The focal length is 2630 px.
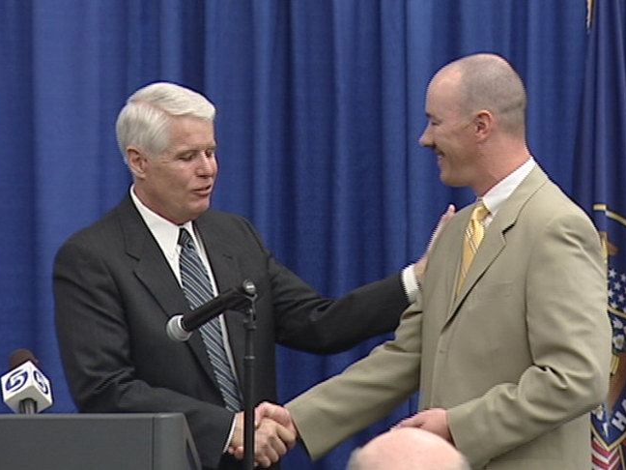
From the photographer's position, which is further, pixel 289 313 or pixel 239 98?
pixel 239 98

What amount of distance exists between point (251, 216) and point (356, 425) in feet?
7.36

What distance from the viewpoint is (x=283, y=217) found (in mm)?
8821

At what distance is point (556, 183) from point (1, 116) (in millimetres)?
1865

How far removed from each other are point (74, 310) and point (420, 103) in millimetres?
2529

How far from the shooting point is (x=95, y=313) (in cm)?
640

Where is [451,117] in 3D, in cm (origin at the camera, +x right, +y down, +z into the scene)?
(31, -26, 592)

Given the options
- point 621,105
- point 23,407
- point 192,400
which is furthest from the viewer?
point 621,105

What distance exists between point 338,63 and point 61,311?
8.04ft

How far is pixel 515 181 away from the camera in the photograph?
590 centimetres

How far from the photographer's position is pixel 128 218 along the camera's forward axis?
6.72 meters

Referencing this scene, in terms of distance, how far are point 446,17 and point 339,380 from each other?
8.38ft

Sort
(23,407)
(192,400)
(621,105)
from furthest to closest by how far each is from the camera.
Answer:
(621,105), (192,400), (23,407)

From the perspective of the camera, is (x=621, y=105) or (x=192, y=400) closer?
(x=192, y=400)

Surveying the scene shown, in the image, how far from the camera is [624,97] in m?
8.56

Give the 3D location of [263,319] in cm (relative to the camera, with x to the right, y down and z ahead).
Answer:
(-13, 22, 683)

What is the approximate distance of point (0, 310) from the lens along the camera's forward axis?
8699 millimetres

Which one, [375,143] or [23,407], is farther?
[375,143]

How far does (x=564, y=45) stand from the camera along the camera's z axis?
886 cm

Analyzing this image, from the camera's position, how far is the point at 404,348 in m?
6.48

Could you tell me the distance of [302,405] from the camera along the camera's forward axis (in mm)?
6570

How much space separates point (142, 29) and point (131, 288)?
2480 mm

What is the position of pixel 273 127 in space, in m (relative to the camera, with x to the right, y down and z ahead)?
(-0.13, -0.36, 8.79)
